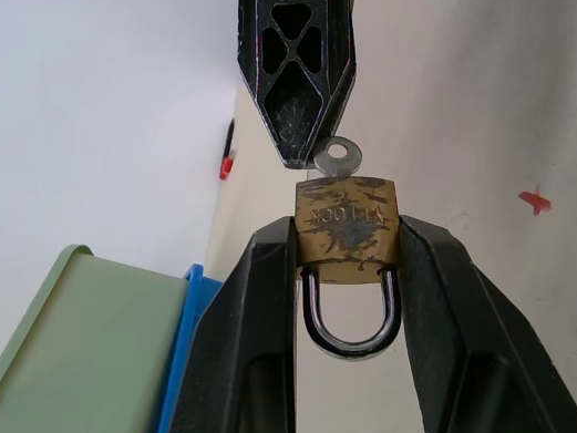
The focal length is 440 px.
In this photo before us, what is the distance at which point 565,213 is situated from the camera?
14.3cm

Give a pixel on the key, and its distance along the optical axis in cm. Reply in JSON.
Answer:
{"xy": [340, 158], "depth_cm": 10.4}

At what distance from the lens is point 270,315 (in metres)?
0.065

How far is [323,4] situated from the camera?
0.097m

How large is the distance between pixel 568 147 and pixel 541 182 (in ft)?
0.050

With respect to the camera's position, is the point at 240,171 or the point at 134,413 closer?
the point at 134,413

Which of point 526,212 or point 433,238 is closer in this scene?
point 433,238

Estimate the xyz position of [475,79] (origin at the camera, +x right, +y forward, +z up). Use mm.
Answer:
(93, 210, 69)

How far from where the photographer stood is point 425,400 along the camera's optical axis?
0.073 meters

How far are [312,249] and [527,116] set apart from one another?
132mm

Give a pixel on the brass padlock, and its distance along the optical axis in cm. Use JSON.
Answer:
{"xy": [346, 230], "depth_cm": 9.0}

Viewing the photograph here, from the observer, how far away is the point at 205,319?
2.71 inches

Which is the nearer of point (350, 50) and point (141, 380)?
point (350, 50)

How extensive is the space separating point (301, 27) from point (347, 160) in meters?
0.033

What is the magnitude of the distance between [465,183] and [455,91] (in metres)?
0.058

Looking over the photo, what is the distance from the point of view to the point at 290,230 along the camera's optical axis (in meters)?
0.091

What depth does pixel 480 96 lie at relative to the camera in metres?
0.203

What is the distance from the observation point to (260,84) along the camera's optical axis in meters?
0.101

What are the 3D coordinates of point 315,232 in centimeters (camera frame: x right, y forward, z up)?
(0.6, 9.2, -0.3)
